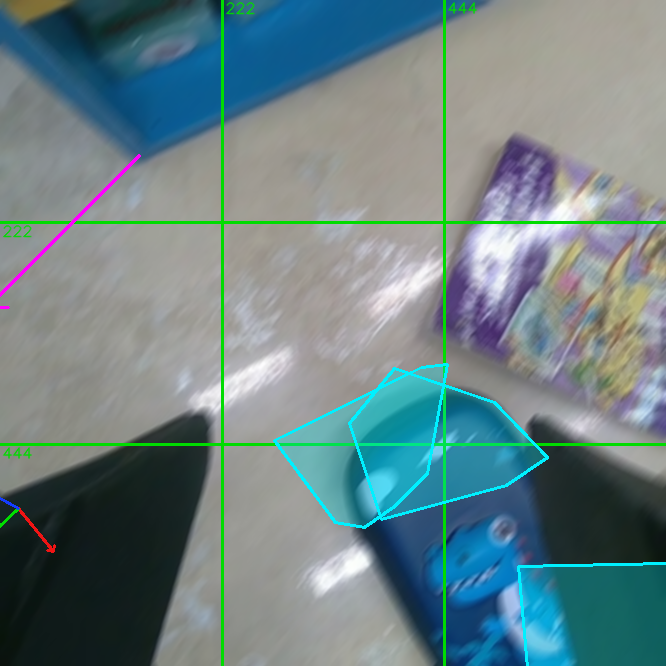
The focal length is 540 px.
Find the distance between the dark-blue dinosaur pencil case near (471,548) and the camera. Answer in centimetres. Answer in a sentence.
In this image, the depth of the dark-blue dinosaur pencil case near (471,548) is roughly 28.8 cm.
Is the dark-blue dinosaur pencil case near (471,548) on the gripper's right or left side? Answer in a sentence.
Relative to the end effector, the dark-blue dinosaur pencil case near (471,548) falls on the right.
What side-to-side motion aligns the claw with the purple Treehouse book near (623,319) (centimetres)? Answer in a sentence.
Compared with the fingertips, the purple Treehouse book near (623,319) sits off to the side by 14.4 cm right.
